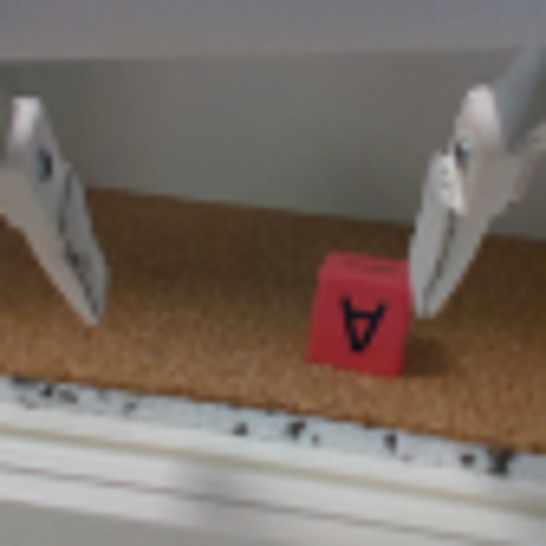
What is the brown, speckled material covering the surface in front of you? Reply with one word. Cork
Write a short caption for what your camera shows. An open gripper reaches over a lettered block on a brown surface.
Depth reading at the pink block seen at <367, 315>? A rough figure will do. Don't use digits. Two hundred forty-eight millimetres
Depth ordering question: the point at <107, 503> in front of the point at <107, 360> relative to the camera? Yes
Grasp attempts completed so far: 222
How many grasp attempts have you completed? 222 grasp attempts
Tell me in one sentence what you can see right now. A red block with a black letter on it sits on a brown, cork-like surface between my two open gripper fingers, with a pale wall behind it.
